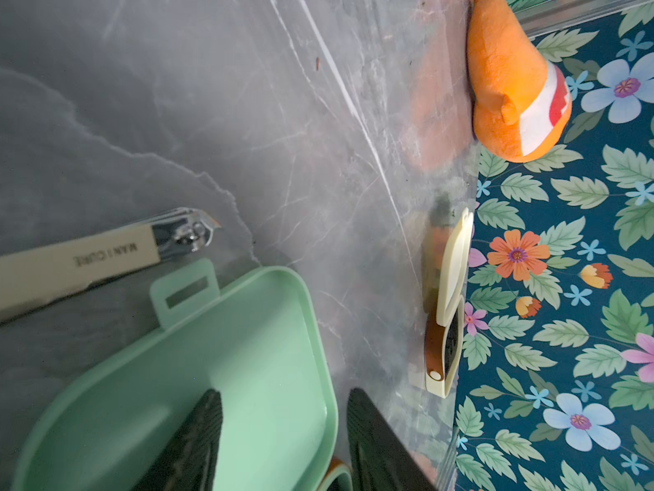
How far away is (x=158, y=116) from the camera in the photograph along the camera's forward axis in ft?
0.245

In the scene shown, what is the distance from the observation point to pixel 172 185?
80 millimetres

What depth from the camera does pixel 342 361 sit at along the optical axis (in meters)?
0.182

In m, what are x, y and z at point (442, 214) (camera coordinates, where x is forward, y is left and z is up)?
(0.359, -0.138, 0.035)

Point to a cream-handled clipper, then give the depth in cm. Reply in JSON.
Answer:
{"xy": [79, 263], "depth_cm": 6.1}

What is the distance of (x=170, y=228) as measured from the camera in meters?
0.078

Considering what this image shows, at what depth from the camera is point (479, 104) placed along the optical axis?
0.416 meters

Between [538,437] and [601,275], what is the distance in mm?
296

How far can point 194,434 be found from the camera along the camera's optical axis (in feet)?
0.222

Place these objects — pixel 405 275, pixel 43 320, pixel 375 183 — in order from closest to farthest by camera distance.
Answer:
pixel 43 320 < pixel 375 183 < pixel 405 275

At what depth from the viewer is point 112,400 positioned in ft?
0.228

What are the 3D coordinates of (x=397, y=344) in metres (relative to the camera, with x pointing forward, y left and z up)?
(0.268, -0.064, -0.087)

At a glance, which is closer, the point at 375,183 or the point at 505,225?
the point at 375,183

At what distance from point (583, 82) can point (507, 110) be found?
0.896 feet

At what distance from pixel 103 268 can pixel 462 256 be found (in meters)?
0.360

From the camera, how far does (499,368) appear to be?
0.594m

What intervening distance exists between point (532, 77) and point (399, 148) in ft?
0.823

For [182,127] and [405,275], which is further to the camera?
[405,275]
